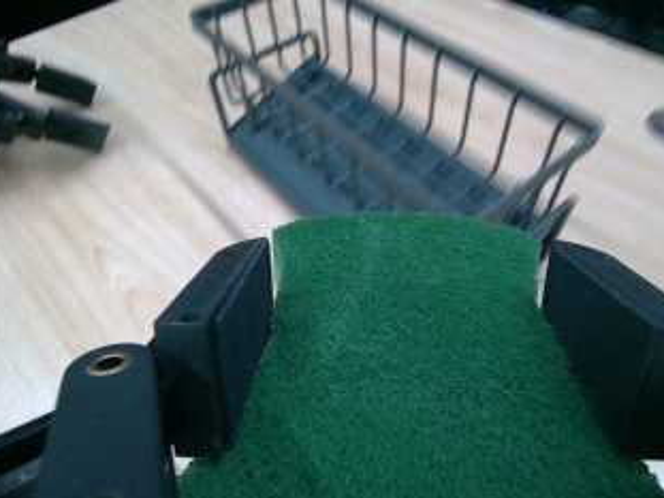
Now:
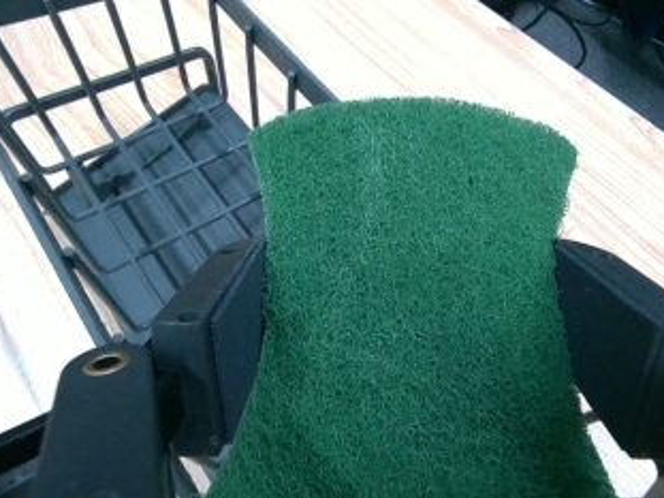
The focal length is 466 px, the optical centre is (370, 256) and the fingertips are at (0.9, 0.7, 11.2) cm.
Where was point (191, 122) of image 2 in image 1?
[308, 75]
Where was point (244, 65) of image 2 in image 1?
[343, 40]
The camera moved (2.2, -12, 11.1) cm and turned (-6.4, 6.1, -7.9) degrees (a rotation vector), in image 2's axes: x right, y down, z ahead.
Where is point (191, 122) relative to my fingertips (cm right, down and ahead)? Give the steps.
Same point in image 1: (308, 75)
Lens distortion: small
With the camera's turn undone = (308, 75) rotated by (6.4, -6.1, 7.9) degrees = (283, -3)
Parallax in y = -3 - 122 = -125 px
Pixels from centre = -3 - 256 = -259 px
Depth = (focal length * move down - pixels from centre * move ahead) / parallax = (466 * (-12) - (-259) * 11.1) / (-125) = (-5592 - (-2874.9)) / (-125) = -2717.1 / (-125) = 21.7 cm
Right of the camera = (x - centre x) * depth / focal length = (191 - 370) * 21.7 / 466 = -8.3 cm
Down from the camera = (y - centre y) * depth / focal length = (122 - 256) * 21.7 / 466 = -6.2 cm
Offset = (right, down, depth) - fingertips = (-8.3, -6.2, 21.7) - (0.9, 0.7, 11.2) = (-9.2, -6.9, 10.5) cm
Between the fingers? no
